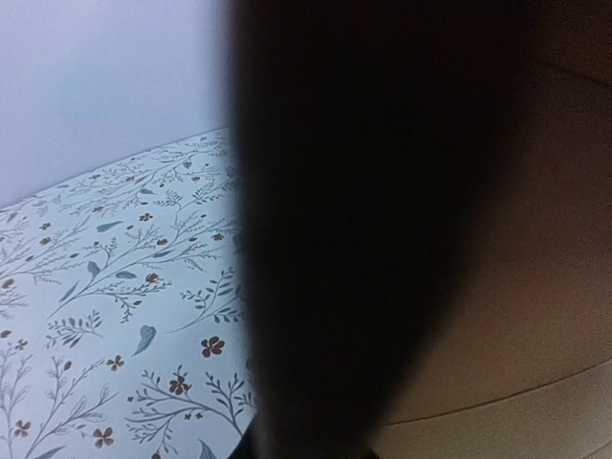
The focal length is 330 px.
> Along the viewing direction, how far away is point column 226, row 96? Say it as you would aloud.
six hundred twenty-eight millimetres
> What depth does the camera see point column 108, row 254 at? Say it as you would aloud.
two hundred seventy-seven millimetres
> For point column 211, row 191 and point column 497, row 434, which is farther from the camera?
point column 211, row 191
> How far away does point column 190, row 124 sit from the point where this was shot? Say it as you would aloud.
five hundred ninety millimetres
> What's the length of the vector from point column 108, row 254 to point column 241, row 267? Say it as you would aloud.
one hundred thirty-six millimetres
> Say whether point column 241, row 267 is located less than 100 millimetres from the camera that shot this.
nope
